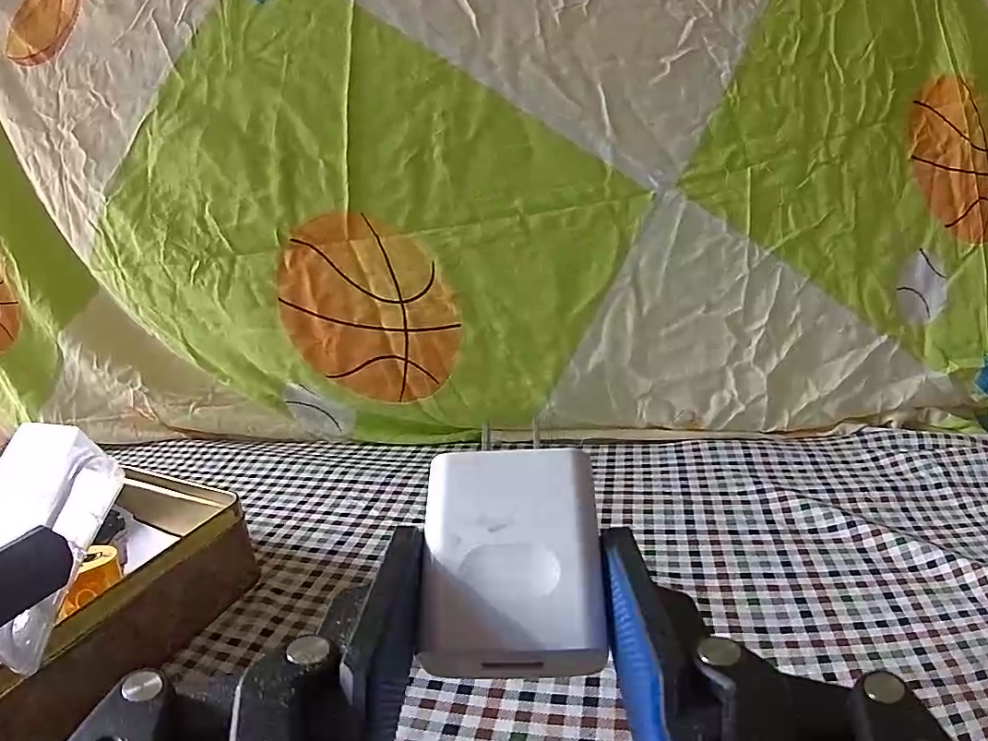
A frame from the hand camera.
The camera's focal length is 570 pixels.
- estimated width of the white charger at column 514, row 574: 4 cm.
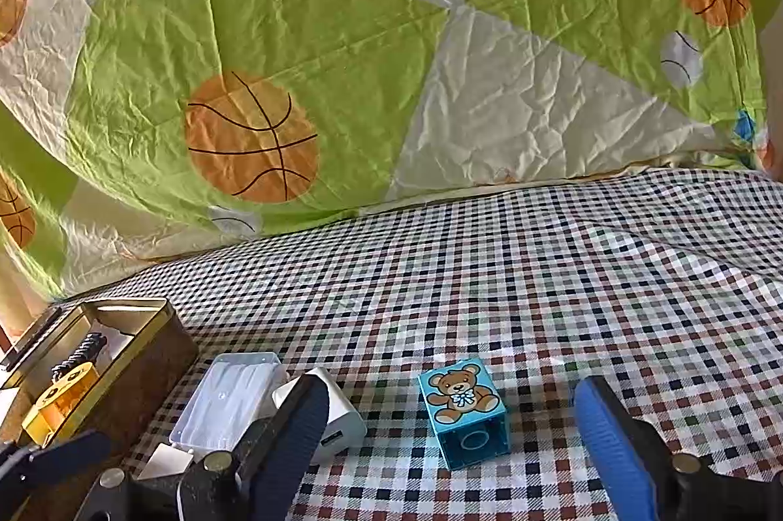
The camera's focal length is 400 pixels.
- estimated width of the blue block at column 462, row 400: 3 cm.
